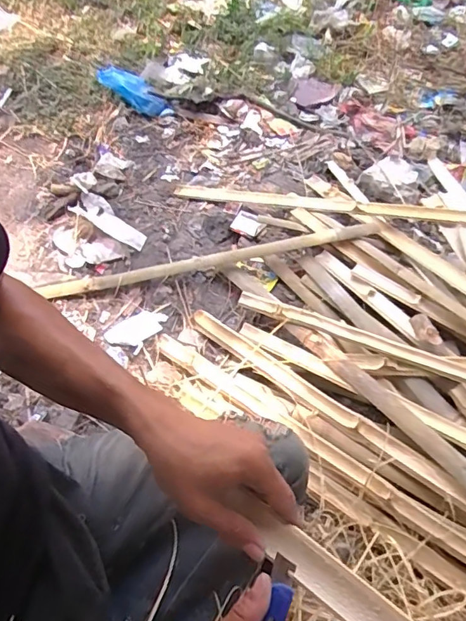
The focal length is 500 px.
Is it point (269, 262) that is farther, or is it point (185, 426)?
point (269, 262)

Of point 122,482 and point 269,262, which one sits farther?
point 269,262

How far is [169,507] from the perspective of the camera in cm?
64.3

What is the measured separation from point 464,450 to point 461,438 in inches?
0.78

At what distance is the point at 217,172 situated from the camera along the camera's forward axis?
1302 mm

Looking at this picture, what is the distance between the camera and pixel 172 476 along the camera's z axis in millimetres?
384

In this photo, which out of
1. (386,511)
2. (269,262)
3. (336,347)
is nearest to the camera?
(386,511)

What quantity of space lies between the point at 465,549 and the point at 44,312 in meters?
0.700

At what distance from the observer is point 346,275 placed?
107.6 centimetres

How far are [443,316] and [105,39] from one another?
4.291 feet

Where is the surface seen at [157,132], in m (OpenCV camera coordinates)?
(-0.208, -0.489, 1.368)

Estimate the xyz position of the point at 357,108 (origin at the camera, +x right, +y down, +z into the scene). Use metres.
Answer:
(0.373, -0.602, 1.487)

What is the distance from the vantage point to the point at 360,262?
1083 mm

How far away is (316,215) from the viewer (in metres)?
1.148

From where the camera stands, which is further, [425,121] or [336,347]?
[425,121]

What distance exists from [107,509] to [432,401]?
580 millimetres

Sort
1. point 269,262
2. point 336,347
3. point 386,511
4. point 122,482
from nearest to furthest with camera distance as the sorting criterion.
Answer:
point 122,482, point 386,511, point 336,347, point 269,262

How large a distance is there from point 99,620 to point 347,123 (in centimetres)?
136.3

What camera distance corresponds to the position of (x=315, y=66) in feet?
5.063

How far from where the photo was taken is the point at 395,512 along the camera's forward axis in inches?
31.36

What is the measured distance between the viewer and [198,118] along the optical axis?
139.8cm

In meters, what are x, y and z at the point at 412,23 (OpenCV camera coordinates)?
(0.577, -0.922, 1.602)

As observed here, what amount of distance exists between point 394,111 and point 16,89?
3.587ft
